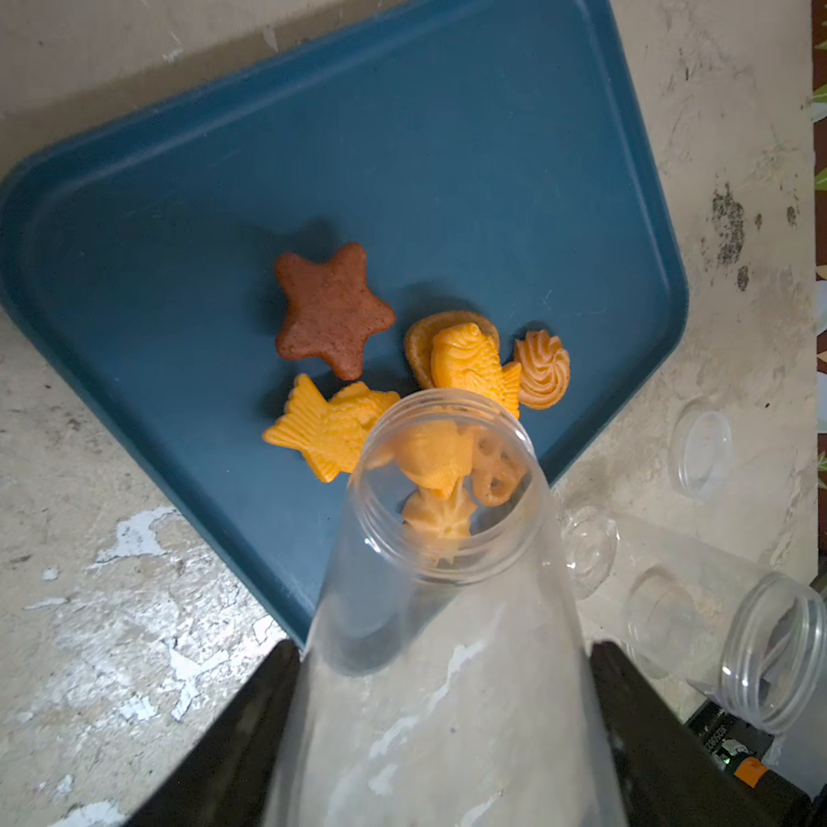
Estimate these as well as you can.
> Estimate the straight-line distance from the gripper tips to the blue tray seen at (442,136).
0.210 meters
> How deep is the swirl relative to the fingertips, in the gripper's pointing direction?
0.169 meters
> Test item: indicate whether the swirl is located left or right of the gripper.
Right
